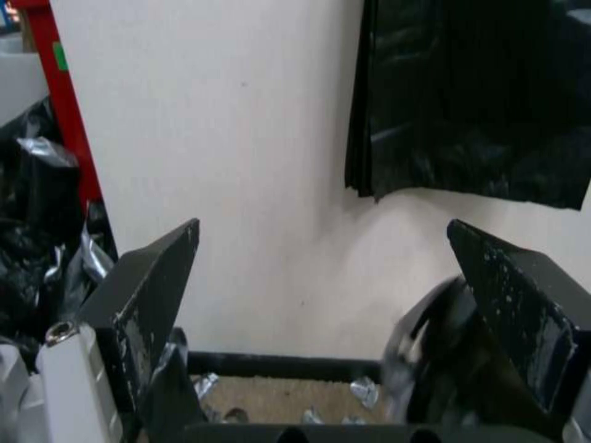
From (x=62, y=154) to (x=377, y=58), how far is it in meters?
0.656

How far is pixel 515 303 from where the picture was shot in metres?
0.090

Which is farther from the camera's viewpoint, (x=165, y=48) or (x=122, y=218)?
(x=122, y=218)

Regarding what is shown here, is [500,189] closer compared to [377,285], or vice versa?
[500,189]

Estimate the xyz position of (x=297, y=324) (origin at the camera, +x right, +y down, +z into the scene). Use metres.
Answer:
(0.001, 0.160, 0.636)

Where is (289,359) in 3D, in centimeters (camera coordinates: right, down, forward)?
(-1.8, 22.8, 67.5)

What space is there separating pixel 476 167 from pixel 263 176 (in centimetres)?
32.4

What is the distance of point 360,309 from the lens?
2.002 ft

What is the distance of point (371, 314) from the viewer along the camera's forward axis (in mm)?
613

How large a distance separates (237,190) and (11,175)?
1.655ft

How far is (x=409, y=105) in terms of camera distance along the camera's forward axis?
1.305ft

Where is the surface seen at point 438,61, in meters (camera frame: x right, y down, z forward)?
(0.177, -0.152, 0.376)

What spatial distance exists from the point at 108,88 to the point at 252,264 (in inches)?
12.81

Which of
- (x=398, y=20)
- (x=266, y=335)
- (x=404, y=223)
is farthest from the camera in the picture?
(x=266, y=335)

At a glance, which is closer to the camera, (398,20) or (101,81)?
(398,20)

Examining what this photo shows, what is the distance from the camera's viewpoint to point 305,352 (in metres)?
0.667

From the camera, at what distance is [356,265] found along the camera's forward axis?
569 millimetres

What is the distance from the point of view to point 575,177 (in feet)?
1.249

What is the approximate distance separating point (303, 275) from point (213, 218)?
188 millimetres

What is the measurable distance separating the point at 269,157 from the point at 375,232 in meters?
0.212

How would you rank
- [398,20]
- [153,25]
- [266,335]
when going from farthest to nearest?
[266,335], [153,25], [398,20]

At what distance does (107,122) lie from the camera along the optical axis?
0.496 m

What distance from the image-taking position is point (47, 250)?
0.609 metres
